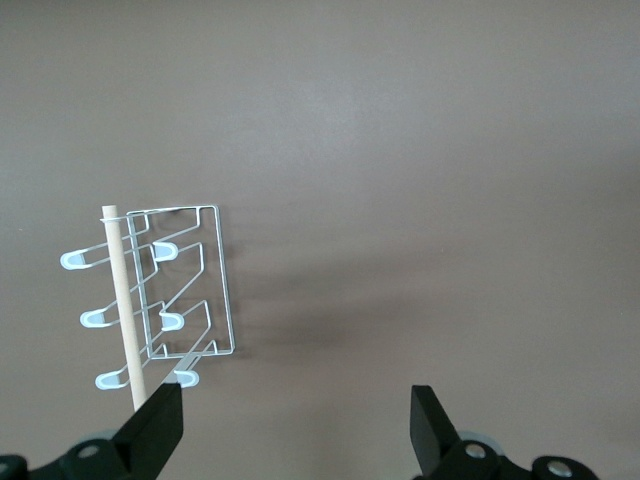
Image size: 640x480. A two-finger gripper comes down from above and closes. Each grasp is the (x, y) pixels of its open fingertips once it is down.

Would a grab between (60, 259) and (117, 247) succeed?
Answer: Yes

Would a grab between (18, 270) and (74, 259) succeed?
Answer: No

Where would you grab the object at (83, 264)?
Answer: [[85, 238], [93, 271]]

